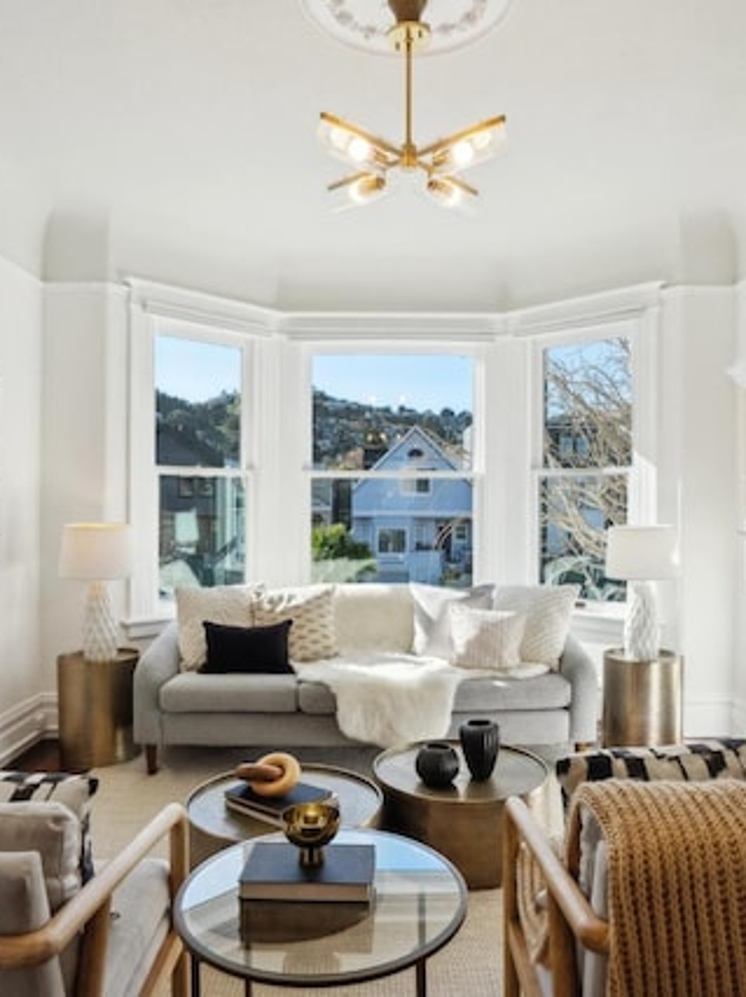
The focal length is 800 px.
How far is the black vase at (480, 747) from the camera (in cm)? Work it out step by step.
Opposite edges: (477, 719), (485, 781)
Physical size ≈ 22.0 cm
Size in the image = √((485 - 477)² + (781 - 719)²) = 63 px
Depth = focal length × physical size / size in the image = 800 × 22.0 / 63 = 279.4 cm
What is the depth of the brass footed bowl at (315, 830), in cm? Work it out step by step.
Opposite edges: (311, 801), (311, 868)
Physical size ≈ 16.4 cm
Size in the image = 868 - 801 = 67 px
Depth = focal length × physical size / size in the image = 800 × 16.4 / 67 = 195.8 cm
